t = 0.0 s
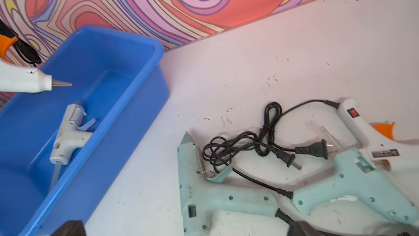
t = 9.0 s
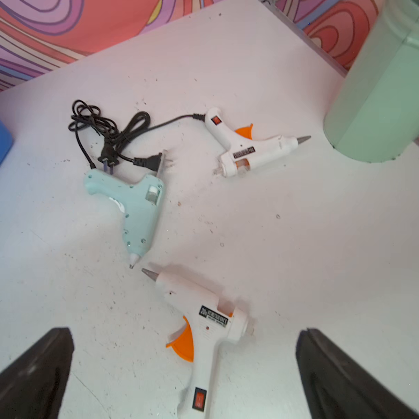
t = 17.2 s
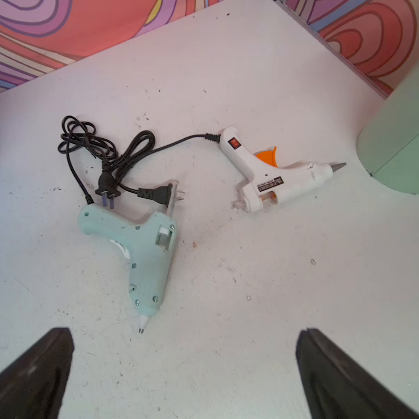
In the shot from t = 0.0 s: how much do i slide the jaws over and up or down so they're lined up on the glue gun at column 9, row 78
22.2 centimetres to the left, 0.8 centimetres up
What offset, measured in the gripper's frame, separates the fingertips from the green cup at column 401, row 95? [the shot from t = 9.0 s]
20.5 centimetres to the right, 7.9 centimetres up, 18.8 centimetres forward
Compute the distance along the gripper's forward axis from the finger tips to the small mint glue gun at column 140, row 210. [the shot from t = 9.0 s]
20.3 centimetres
